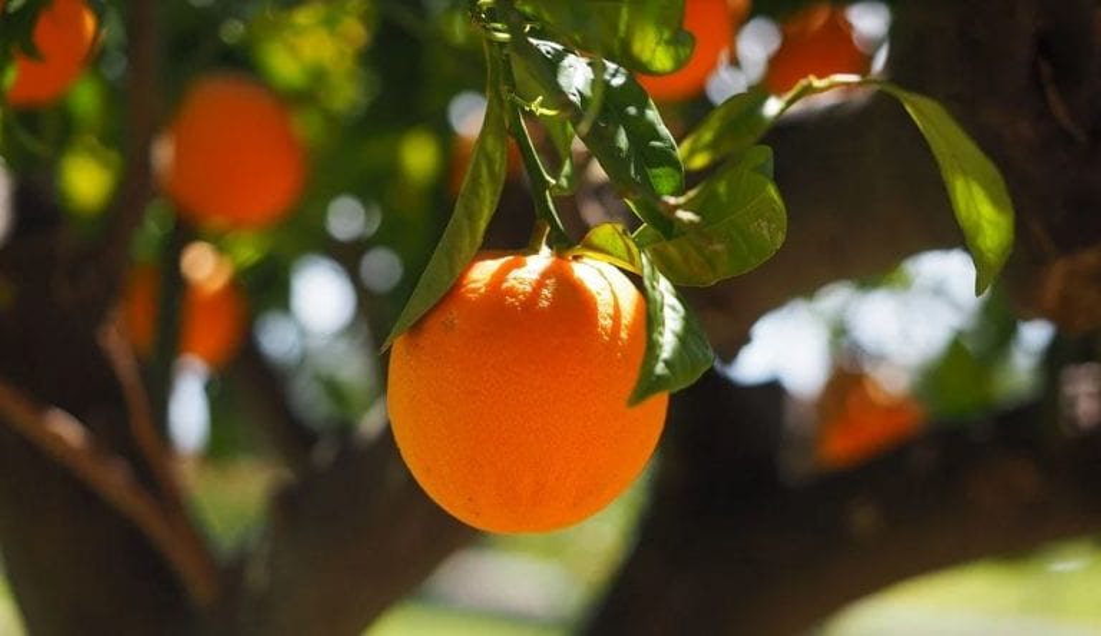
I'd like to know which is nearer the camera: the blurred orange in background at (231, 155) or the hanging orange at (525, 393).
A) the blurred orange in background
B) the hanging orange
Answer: B
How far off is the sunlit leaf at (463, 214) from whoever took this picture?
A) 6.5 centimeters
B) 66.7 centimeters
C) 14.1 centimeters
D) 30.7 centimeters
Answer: B
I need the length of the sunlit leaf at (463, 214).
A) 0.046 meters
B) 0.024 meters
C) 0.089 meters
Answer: C
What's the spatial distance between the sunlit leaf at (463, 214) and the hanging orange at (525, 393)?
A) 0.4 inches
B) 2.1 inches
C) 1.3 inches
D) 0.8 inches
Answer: B
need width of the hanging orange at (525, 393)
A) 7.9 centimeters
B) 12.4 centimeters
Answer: A
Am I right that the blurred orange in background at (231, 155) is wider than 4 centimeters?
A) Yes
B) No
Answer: A
